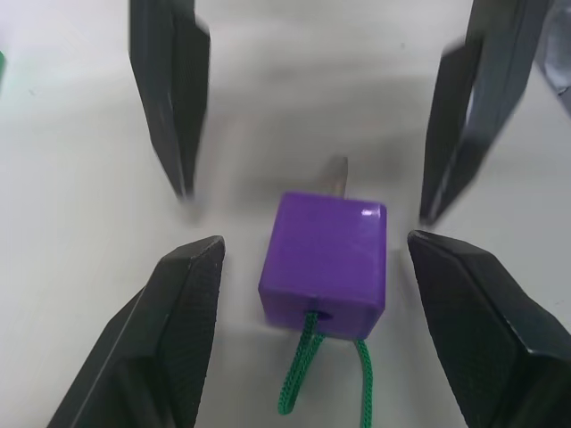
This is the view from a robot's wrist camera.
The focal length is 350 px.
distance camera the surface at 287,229 8.8 cm.
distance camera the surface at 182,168 10.4 cm.
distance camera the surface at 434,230 11.4 cm.
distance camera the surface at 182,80 9.8 cm.
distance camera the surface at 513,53 7.9 cm.
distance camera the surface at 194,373 6.9 cm.
